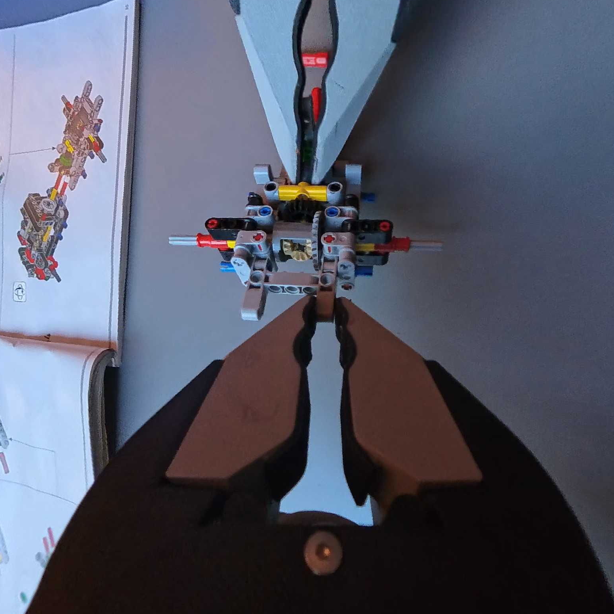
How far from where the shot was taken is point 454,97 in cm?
18.1

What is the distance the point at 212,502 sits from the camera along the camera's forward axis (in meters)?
0.059

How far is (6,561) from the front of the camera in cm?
26.4

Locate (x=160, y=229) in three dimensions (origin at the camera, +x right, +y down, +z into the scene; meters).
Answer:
(-0.104, -0.054, 0.243)

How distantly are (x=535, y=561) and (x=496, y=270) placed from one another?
0.149 m

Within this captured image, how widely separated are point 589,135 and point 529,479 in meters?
0.183

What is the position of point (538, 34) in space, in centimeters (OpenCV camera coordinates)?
(12.2, -14.1, 16.9)

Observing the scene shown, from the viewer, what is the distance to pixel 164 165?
245 millimetres

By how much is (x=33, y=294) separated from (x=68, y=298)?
0.121ft

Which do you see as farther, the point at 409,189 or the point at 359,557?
the point at 409,189

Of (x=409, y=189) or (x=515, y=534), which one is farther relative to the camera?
(x=409, y=189)

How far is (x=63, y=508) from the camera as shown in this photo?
241 mm

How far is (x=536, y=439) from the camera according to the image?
153 millimetres

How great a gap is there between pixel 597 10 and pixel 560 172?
0.080 metres

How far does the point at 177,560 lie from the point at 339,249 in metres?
0.117

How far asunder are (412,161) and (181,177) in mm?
158

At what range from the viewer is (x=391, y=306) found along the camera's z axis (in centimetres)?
18.3

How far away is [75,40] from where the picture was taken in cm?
27.7

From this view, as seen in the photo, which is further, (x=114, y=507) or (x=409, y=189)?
(x=409, y=189)

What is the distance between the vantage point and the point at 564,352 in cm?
15.2

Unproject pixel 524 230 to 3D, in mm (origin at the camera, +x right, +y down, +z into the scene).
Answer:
(115, -39, 164)
